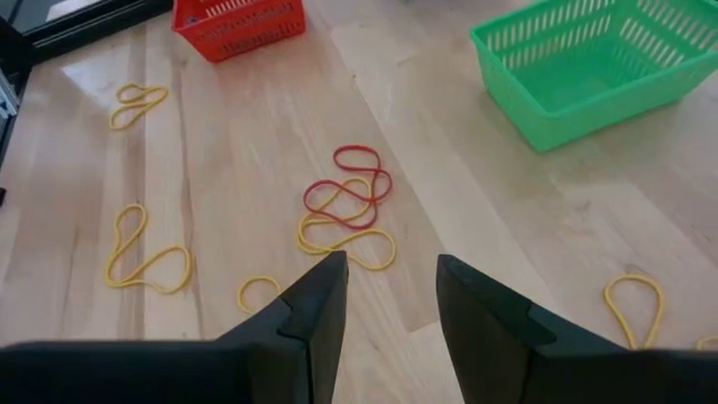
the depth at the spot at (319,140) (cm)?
It's about 33.9 centimeters away.
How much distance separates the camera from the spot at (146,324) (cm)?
It's roughly 27.9 centimeters from the lens.
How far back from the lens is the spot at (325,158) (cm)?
That's 32.6 centimeters.
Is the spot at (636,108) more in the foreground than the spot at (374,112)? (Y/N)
Y
